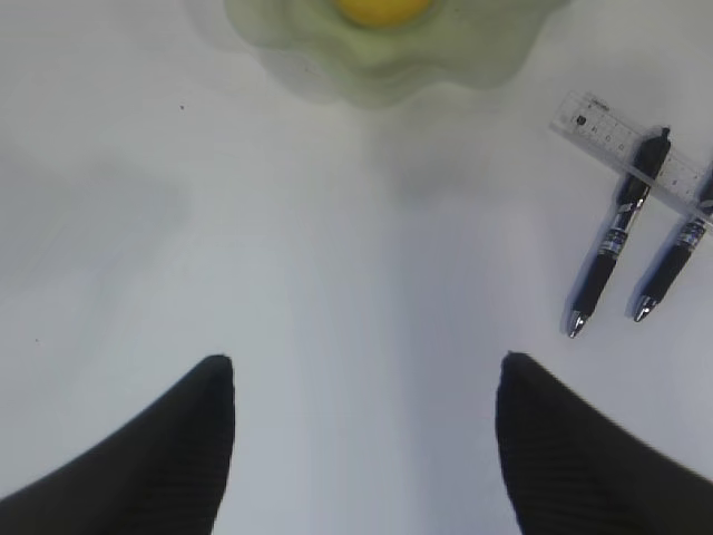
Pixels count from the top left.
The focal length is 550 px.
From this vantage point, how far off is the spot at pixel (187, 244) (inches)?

12.7 inches

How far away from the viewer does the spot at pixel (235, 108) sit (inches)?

13.1 inches

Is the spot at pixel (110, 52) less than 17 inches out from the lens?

yes

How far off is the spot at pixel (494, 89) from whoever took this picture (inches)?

13.7 inches

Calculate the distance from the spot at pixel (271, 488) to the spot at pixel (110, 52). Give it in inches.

10.7 inches

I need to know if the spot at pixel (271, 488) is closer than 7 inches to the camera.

no

